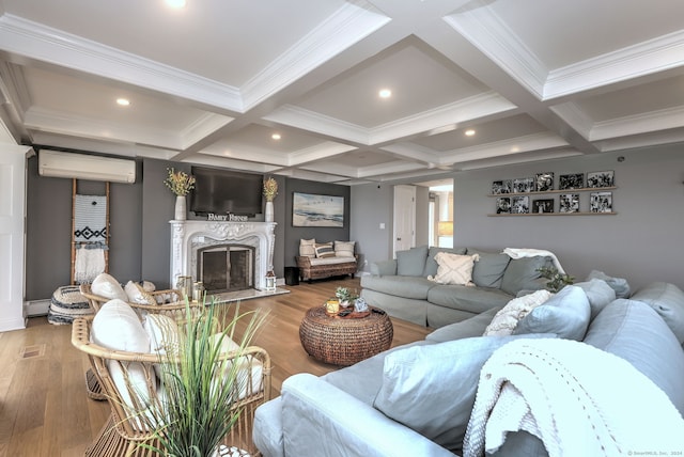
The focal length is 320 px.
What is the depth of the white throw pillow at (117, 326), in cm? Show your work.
Endpoints: (91, 334), (147, 334)
Real size: about 26.3 cm
Apparent size = 147 - 91 = 56 px
Distance = focal length * real size / apparent size = 320 * 26.3 / 56 = 150.3 cm
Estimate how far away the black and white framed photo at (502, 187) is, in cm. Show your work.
Endpoints: (491, 187), (512, 187)
Real size: about 35.4 cm
Apparent size = 512 - 491 = 21 px
Distance = focal length * real size / apparent size = 320 * 35.4 / 21 = 539.4 cm
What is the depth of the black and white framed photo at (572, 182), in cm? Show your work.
Endpoints: (558, 182), (584, 180)
Real size: about 38.5 cm
Apparent size = sqrt((584 - 558)^2 + (182 - 180)^2) = 26 px
Distance = focal length * real size / apparent size = 320 * 38.5 / 26 = 473.8 cm
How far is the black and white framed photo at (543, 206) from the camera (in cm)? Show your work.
Endpoints: (532, 205), (554, 205)
Real size: about 34.1 cm
Apparent size = 554 - 532 = 22 px
Distance = focal length * real size / apparent size = 320 * 34.1 / 22 = 496.0 cm
